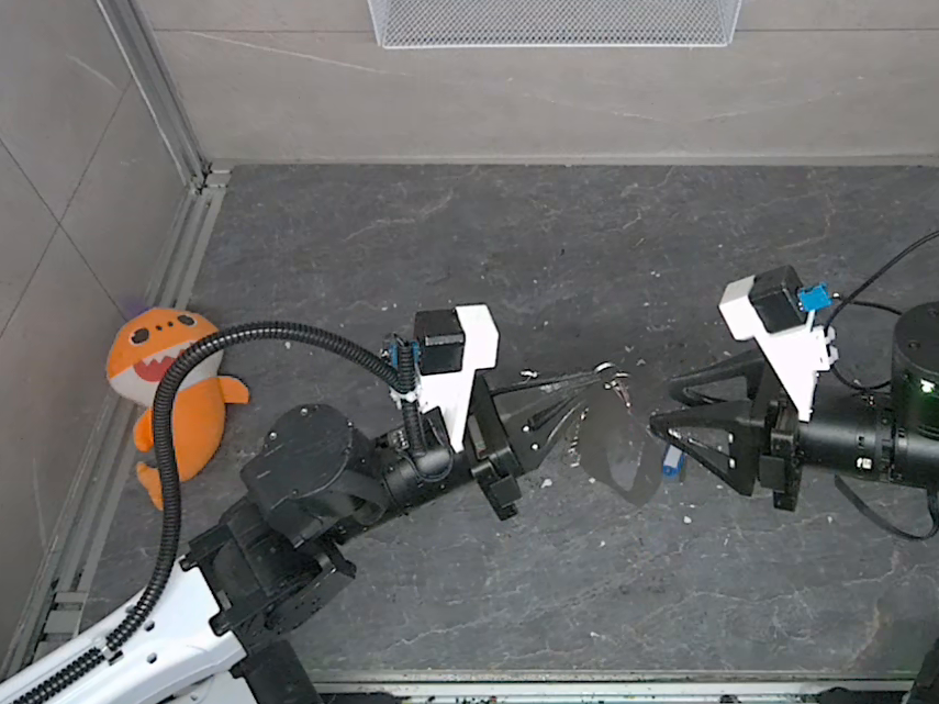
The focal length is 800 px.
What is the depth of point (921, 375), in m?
0.44
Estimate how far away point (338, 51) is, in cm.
111.9
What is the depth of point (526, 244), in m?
1.14
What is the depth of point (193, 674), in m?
0.48
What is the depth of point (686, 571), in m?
0.85
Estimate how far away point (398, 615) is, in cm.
82.2
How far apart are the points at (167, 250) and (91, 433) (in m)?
0.29
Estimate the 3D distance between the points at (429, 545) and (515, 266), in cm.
39.0
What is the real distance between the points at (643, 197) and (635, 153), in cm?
9.3
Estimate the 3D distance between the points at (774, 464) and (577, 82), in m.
0.75
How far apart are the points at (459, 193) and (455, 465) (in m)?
0.71
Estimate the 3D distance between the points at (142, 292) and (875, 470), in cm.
101.6
